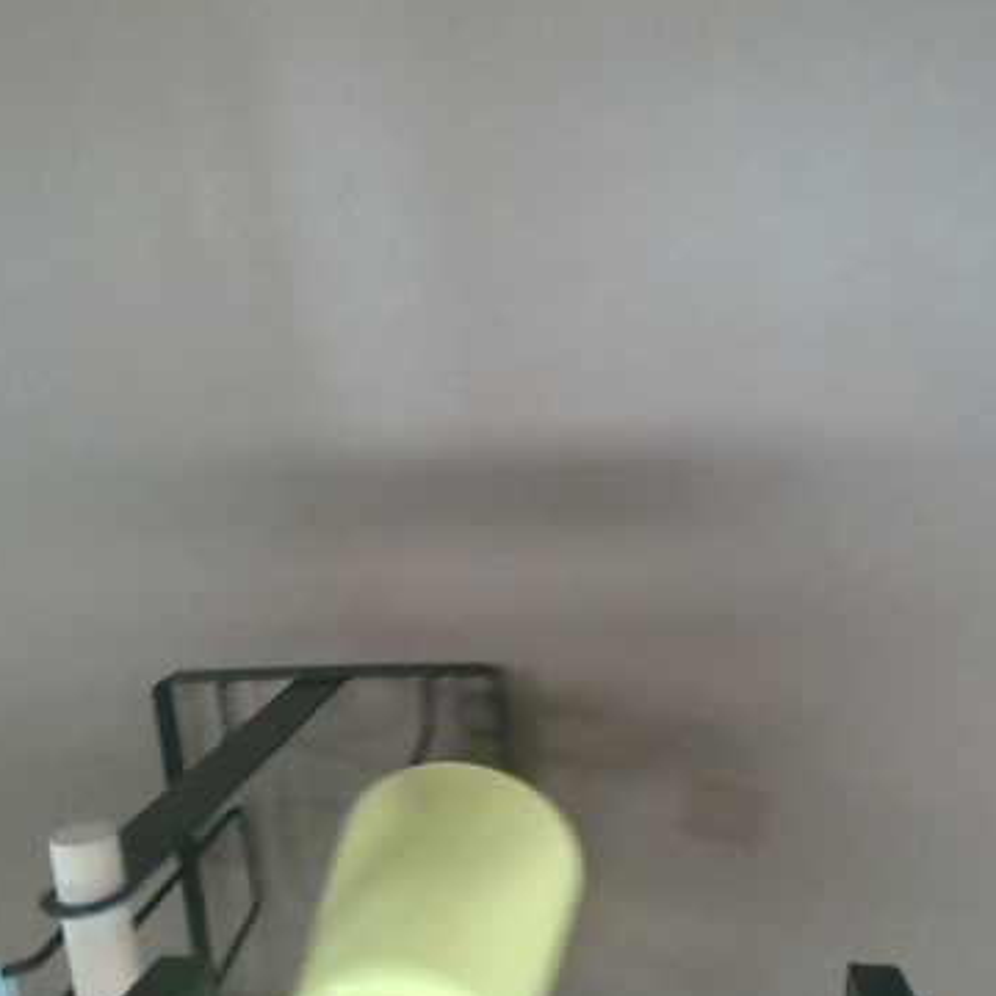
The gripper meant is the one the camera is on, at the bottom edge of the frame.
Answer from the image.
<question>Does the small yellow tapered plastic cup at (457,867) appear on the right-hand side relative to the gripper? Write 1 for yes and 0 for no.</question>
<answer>0</answer>
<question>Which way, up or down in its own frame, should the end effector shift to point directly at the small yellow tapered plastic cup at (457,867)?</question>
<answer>down</answer>
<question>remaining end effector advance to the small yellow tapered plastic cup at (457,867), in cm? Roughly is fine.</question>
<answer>12</answer>
